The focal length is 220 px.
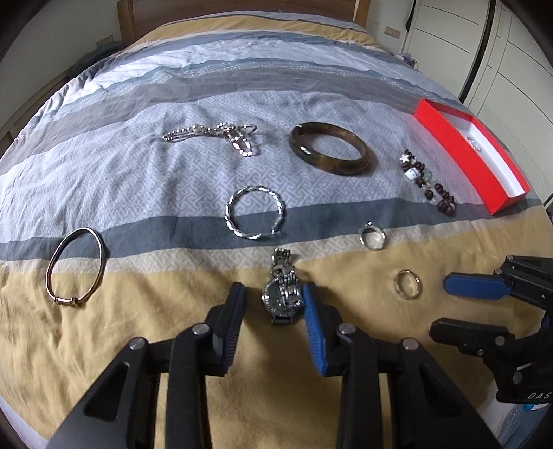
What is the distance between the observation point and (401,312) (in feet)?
0.354

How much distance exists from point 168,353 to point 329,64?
57.5cm

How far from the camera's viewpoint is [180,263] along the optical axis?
118mm

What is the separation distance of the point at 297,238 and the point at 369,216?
57mm

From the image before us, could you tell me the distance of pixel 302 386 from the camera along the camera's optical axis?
8.5 centimetres

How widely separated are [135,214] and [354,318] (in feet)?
0.525

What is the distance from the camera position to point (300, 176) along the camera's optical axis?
0.160 m

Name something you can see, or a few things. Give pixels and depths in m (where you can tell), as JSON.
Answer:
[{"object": "red box", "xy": [464, 161]}, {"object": "watch", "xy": [282, 298], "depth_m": 0.111}]

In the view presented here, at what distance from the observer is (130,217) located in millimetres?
131

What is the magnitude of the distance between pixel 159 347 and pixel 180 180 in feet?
0.400

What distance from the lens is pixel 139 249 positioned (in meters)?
0.120

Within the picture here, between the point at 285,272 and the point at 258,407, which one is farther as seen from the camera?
the point at 285,272

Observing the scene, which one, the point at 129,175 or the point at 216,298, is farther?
the point at 129,175

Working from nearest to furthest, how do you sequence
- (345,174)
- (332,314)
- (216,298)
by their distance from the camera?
(332,314) → (216,298) → (345,174)

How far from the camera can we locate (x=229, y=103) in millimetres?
219

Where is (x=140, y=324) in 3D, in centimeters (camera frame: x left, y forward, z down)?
(7.7, 9.5, 5.6)

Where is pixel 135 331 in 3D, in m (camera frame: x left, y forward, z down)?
(0.080, 0.092, 0.060)

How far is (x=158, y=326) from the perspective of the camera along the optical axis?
0.314 feet
